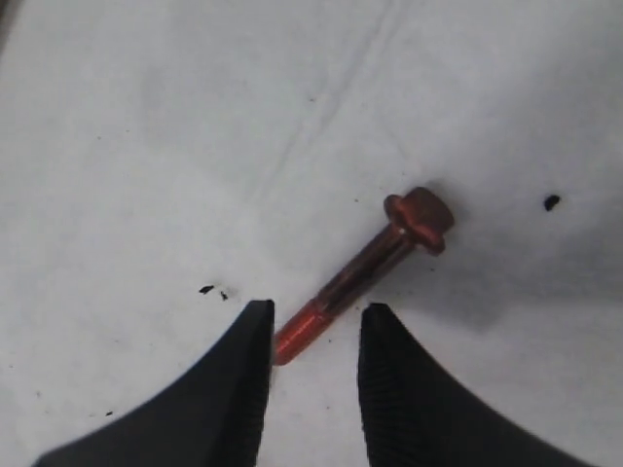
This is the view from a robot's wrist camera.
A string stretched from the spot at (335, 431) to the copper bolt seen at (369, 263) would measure 6.3 cm.
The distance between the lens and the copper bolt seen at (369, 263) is 13.5 cm.
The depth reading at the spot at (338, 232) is 14.9 cm.
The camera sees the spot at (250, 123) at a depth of 15.6 cm.
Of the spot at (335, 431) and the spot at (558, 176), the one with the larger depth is the spot at (335, 431).
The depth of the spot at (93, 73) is 17.6 cm.
